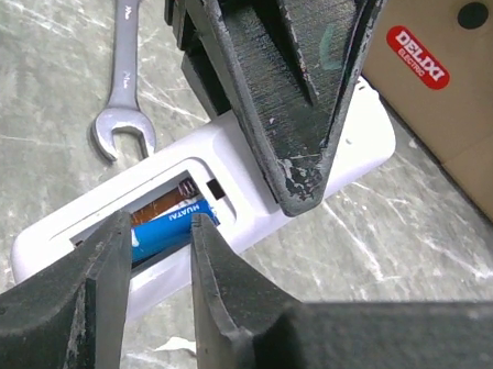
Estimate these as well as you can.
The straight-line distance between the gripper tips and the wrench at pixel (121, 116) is 21.8 cm.
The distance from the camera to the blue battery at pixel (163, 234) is 15.3 cm.
